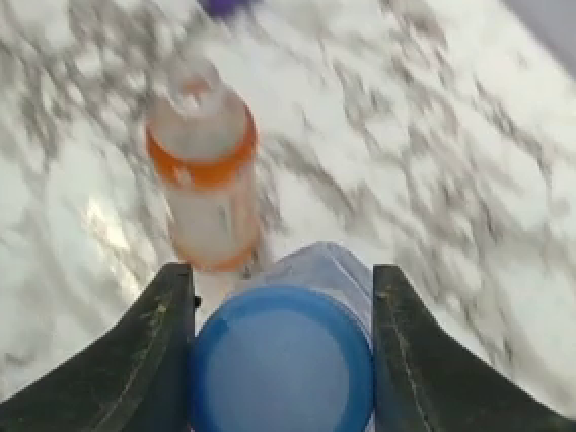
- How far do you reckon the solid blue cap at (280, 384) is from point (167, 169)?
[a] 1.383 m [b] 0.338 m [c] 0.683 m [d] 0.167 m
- [b] 0.338 m
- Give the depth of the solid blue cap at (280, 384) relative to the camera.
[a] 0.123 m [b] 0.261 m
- [a] 0.123 m
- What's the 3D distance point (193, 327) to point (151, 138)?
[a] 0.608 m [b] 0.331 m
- [b] 0.331 m
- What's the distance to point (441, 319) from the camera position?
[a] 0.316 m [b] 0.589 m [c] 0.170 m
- [b] 0.589 m
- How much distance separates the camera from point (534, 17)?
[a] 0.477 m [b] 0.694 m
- [b] 0.694 m
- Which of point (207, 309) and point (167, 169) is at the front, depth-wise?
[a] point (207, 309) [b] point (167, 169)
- [b] point (167, 169)
